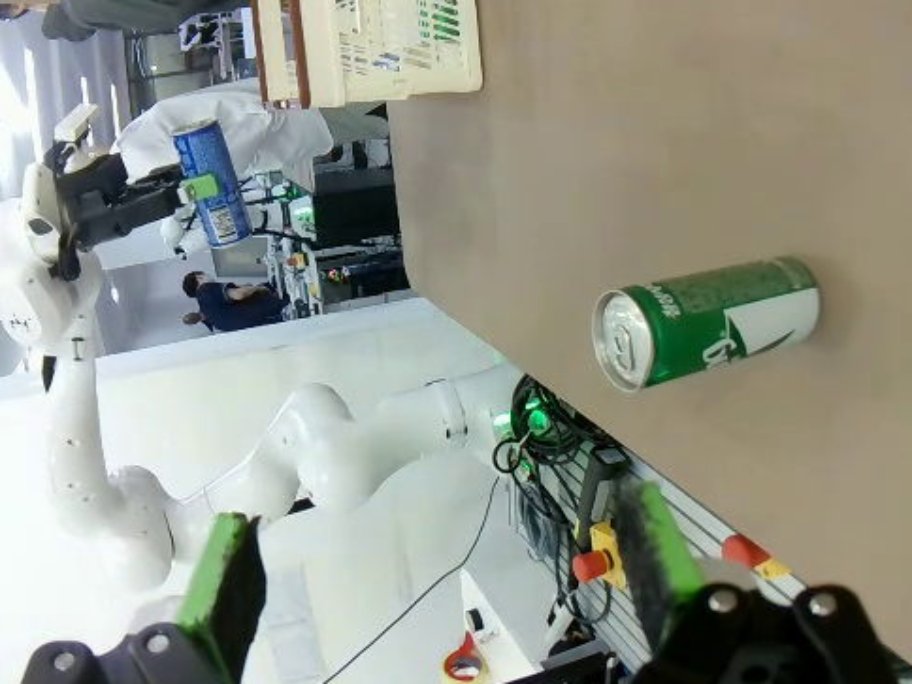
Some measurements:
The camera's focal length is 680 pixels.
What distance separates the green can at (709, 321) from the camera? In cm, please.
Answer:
32.0 centimetres
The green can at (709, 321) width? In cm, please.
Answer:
4.8 centimetres
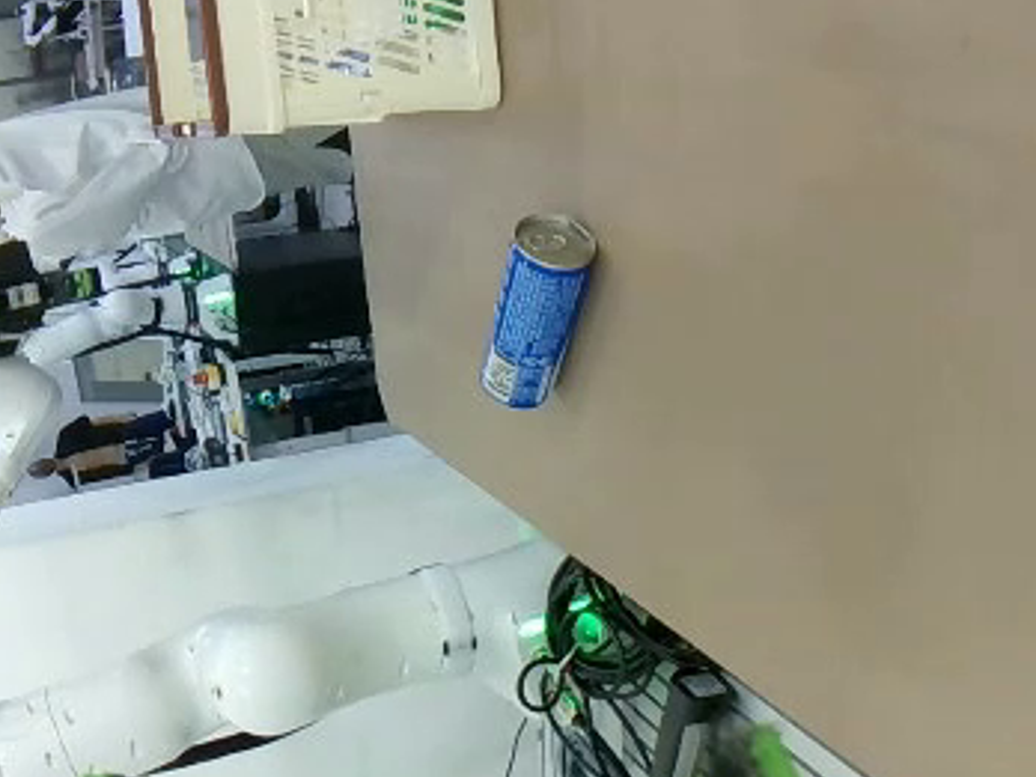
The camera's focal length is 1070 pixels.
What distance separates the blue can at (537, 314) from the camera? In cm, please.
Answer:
66.1 centimetres
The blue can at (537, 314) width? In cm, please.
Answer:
5.3 centimetres
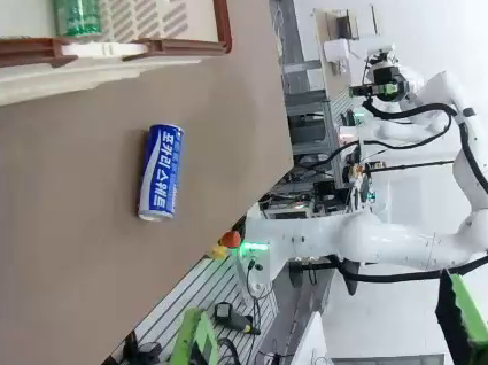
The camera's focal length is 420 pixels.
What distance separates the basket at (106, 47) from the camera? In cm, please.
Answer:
23.8 centimetres
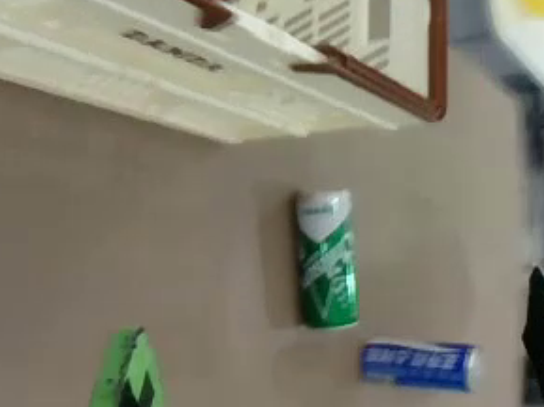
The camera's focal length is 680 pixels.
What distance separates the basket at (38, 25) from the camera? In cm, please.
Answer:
32.3 centimetres
